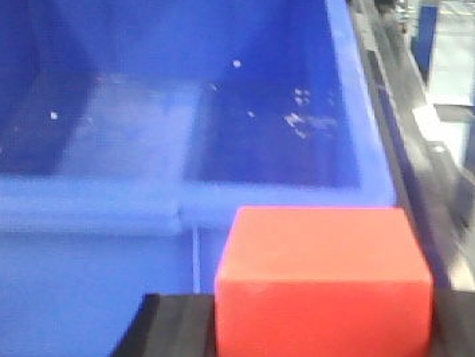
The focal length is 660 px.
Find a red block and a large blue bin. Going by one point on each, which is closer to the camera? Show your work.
Red block: at (325, 287), depth ≈ 9.8 cm
Large blue bin: at (103, 91), depth ≈ 76.1 cm
Comparison: 9.8 < 76.1
Closer to the camera: red block
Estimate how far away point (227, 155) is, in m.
0.68
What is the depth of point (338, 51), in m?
0.54
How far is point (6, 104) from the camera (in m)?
0.68
